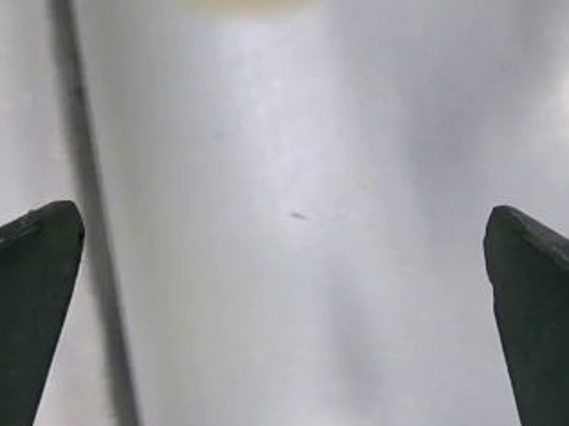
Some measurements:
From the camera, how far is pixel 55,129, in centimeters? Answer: 39.1 centimeters.
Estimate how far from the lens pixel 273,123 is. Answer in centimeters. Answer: 34.3 centimeters.
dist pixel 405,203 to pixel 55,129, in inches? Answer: 7.9 inches.
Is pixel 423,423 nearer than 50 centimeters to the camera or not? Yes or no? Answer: Yes.
